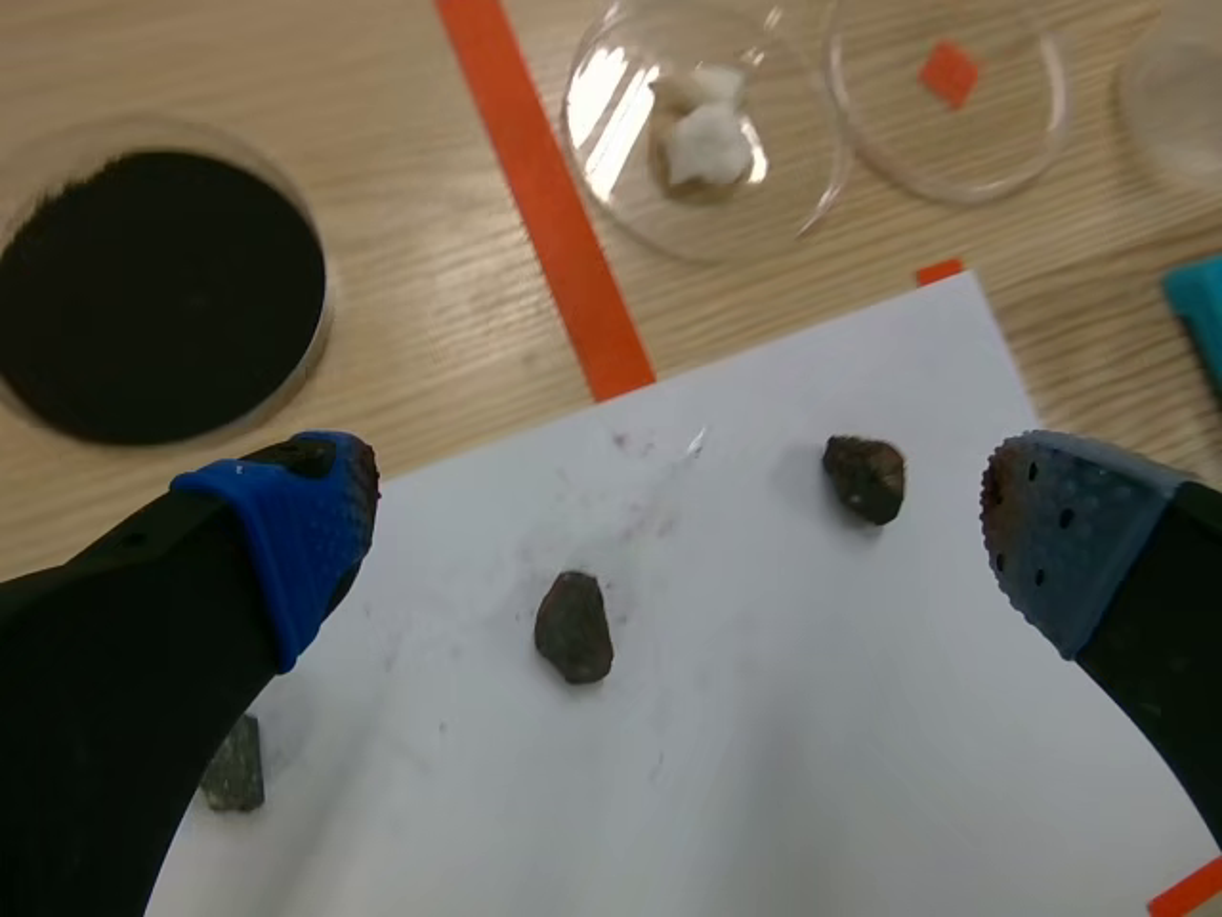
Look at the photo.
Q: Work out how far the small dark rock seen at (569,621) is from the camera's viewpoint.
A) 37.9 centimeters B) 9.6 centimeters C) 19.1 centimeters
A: C)
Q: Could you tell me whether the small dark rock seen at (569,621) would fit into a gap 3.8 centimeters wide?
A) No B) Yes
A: B)
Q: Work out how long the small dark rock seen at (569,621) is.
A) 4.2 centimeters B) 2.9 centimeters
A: B)
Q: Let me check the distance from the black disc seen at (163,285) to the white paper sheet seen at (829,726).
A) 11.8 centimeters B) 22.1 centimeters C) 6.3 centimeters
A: B)
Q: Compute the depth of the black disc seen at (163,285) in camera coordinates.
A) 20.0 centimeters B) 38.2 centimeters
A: A)
